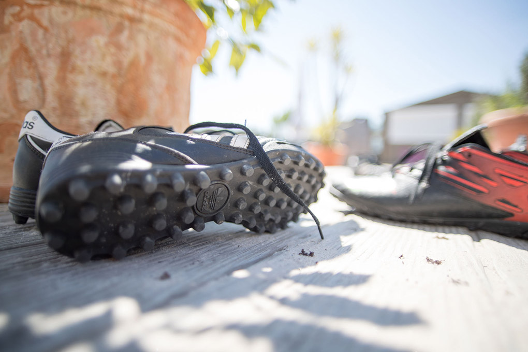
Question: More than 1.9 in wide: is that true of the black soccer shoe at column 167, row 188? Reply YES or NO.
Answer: YES

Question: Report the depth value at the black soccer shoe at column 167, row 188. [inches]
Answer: 11.5

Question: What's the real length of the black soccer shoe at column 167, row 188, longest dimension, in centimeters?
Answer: 26.4

